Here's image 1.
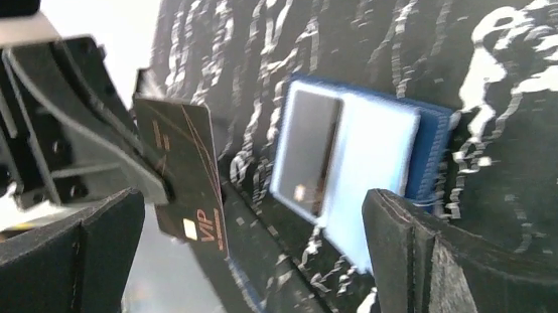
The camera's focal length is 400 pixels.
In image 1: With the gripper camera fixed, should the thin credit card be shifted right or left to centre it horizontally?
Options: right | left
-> right
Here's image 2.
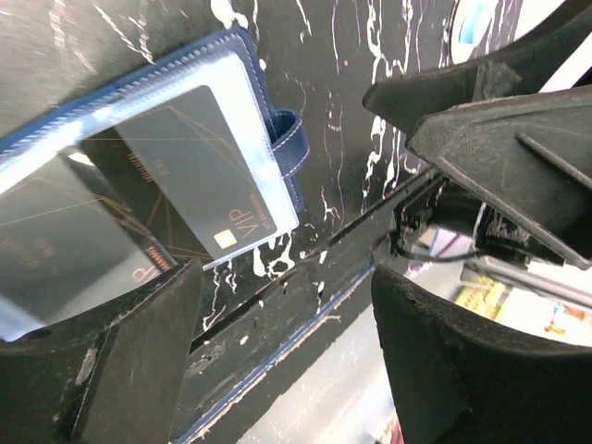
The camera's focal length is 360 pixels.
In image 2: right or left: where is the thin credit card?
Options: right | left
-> left
